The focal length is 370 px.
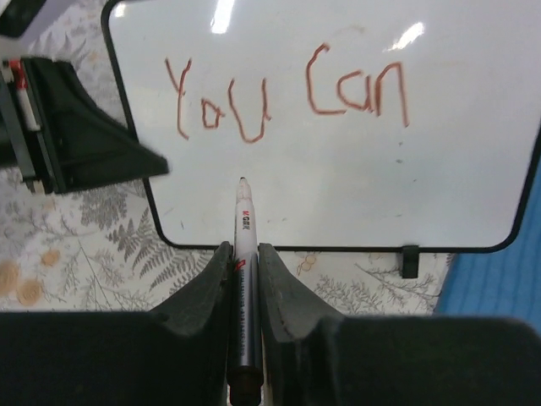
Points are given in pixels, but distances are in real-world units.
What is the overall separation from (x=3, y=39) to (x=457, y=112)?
1.042 feet

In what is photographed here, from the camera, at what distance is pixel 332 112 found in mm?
261

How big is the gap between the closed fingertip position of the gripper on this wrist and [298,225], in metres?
0.168

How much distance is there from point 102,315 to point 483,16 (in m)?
0.262

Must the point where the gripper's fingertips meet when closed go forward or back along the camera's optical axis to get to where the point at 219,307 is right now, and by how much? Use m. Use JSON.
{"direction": "back", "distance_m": 0.065}

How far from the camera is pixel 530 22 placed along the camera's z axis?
8.63 inches

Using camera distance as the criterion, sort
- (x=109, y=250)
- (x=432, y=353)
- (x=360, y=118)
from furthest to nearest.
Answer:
(x=109, y=250) > (x=360, y=118) > (x=432, y=353)

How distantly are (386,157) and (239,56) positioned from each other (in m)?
0.127

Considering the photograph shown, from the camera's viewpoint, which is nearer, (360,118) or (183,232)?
(360,118)

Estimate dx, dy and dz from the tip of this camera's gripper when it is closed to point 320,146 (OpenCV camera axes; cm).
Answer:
(4.6, -6.2, 12.6)

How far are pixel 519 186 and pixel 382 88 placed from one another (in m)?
0.123

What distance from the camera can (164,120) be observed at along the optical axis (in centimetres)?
28.1

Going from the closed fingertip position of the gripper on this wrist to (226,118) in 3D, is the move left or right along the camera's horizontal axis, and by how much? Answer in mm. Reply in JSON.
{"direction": "left", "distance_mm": 24}

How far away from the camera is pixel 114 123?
294 mm

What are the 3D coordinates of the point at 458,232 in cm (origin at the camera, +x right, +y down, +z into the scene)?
(14.7, 2.3, 29.4)

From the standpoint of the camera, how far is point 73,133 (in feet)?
0.883

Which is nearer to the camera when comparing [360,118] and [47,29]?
[360,118]

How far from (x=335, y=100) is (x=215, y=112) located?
88 millimetres

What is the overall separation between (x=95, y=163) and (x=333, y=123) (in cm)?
18.6

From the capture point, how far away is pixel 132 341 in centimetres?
3.3

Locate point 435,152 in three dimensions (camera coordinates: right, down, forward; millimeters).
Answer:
(117, -36, 266)

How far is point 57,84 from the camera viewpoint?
25.9 cm

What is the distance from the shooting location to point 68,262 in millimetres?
369

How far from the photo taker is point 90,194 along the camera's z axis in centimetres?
40.5

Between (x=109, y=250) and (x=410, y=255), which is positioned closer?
(x=410, y=255)

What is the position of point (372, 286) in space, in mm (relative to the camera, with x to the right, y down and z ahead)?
(89, 73, 326)

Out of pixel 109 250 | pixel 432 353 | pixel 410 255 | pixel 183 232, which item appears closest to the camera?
pixel 432 353
